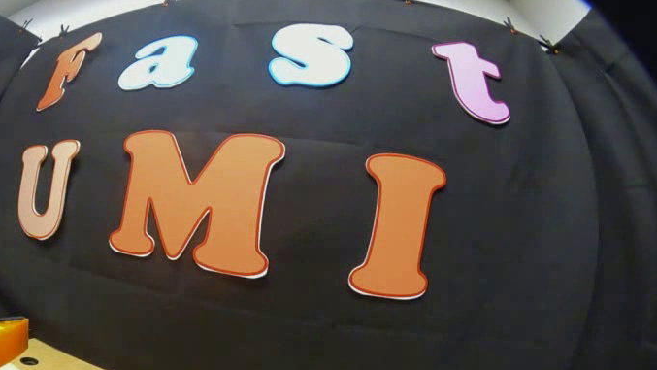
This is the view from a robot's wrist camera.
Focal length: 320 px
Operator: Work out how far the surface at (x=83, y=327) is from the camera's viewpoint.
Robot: 49.4 cm.
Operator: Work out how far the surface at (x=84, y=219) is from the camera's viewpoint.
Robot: 55.0 cm.
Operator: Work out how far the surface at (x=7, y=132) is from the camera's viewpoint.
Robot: 67.8 cm.
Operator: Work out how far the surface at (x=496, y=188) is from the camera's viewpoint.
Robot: 56.0 cm.
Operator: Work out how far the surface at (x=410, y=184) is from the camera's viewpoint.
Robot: 55.9 cm.
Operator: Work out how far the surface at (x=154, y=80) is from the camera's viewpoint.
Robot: 66.6 cm.
